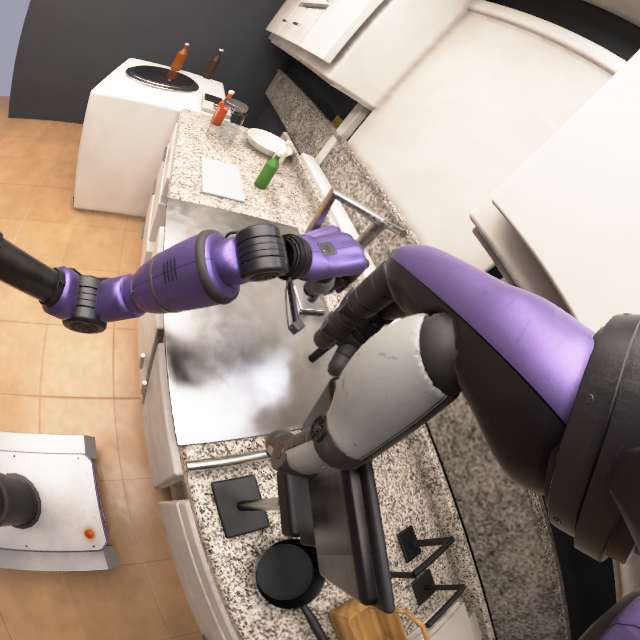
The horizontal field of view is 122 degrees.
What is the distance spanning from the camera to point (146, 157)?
148.5 cm

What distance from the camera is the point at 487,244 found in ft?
2.023

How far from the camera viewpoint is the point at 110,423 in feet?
3.668

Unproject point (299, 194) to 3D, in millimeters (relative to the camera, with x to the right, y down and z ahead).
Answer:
(-101, -620, 1391)

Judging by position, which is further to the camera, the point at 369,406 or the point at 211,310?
the point at 211,310

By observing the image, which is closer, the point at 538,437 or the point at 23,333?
the point at 538,437

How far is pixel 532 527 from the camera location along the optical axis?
2.055 feet

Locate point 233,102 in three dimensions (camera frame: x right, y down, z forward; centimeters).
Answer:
(-41.2, -103.5, 112.4)

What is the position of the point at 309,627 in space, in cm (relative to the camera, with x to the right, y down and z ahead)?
(-2.2, 65.3, 39.6)

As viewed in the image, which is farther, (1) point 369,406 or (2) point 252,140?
(2) point 252,140

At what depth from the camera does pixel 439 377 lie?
0.119m

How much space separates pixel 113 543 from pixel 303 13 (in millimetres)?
3110

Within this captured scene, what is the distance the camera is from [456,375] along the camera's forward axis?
11.5cm

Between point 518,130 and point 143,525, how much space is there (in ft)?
7.143

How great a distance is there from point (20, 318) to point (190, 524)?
147.8 centimetres

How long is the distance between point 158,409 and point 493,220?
3.178 feet

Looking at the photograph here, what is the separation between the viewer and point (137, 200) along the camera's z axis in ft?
5.649

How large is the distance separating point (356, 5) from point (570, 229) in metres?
1.408

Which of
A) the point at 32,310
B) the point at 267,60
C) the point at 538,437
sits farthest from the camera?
the point at 267,60

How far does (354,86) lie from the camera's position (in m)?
1.151

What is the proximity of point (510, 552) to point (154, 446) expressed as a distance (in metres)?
1.279

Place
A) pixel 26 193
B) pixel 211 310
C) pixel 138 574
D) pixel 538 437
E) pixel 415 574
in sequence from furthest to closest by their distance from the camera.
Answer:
1. pixel 26 193
2. pixel 138 574
3. pixel 211 310
4. pixel 415 574
5. pixel 538 437

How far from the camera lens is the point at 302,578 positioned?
0.466m
